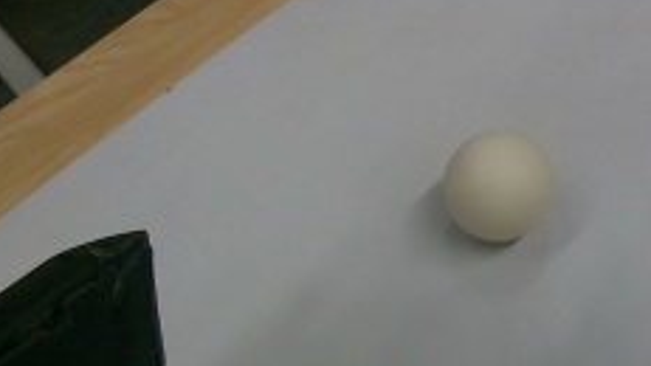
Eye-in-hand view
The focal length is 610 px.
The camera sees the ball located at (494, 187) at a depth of 20.9 centimetres.
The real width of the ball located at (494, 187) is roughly 4.1 centimetres.
